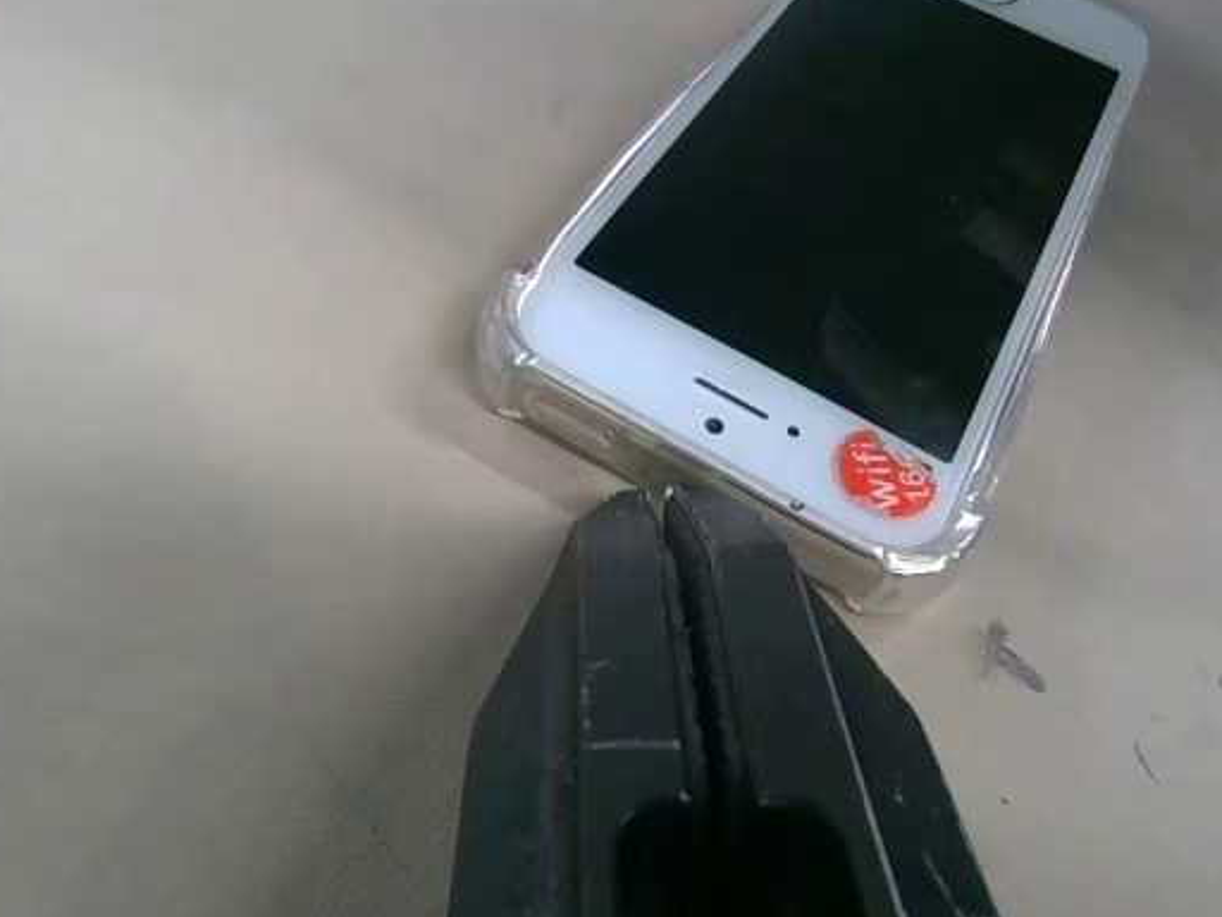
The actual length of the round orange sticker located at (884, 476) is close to 1.2 cm.
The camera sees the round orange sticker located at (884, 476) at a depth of 10.6 cm.
